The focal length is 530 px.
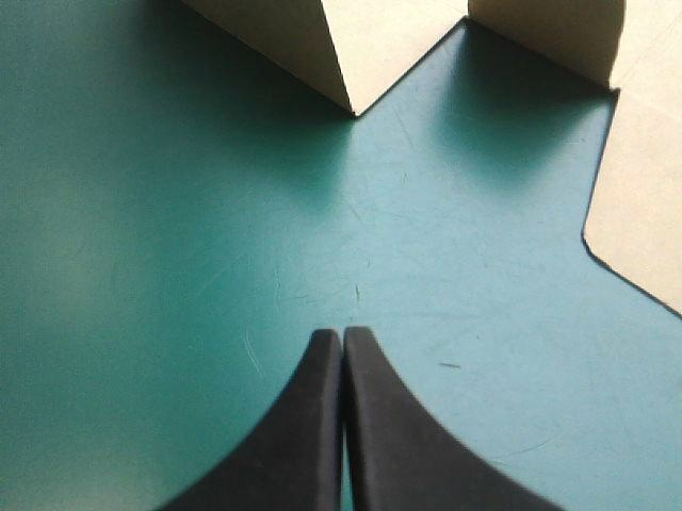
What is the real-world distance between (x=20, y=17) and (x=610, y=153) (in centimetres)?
34.5

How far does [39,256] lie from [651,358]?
27.4cm

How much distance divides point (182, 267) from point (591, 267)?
18.9 centimetres

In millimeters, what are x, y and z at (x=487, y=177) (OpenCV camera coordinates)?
(77, -27, 268)

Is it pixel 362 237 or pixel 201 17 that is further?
pixel 201 17

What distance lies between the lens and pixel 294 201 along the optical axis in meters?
0.260

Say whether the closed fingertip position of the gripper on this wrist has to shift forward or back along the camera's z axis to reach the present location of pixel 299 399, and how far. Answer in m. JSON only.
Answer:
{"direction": "back", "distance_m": 0.034}

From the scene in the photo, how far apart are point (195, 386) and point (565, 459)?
14.9 cm

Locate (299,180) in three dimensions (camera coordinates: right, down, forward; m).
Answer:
(-0.019, -0.025, 0.266)

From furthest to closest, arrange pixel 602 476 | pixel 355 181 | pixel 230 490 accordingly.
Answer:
pixel 355 181 > pixel 602 476 > pixel 230 490

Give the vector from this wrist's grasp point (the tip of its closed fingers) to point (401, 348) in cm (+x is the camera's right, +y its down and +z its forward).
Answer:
(2.6, 2.0, 10.7)

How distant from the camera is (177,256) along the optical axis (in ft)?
0.807

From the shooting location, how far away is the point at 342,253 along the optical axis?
0.247 meters

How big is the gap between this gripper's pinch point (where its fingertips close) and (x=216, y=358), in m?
0.119

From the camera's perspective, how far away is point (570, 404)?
0.711 feet

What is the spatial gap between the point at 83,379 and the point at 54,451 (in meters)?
0.028

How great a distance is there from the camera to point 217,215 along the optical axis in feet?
0.841

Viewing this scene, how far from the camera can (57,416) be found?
21.3 centimetres

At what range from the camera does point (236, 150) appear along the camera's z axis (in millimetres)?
274

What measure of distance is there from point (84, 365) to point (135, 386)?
24 millimetres

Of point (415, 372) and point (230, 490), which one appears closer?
point (230, 490)

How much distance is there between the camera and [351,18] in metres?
0.239

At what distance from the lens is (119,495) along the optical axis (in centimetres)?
20.0

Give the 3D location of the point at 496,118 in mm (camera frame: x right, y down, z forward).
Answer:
(86, -60, 286)

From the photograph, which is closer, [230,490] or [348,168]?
[230,490]

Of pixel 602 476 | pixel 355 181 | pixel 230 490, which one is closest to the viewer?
pixel 230 490

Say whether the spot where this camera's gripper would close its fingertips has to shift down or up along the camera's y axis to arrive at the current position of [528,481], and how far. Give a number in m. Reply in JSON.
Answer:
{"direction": "down", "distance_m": 0.065}
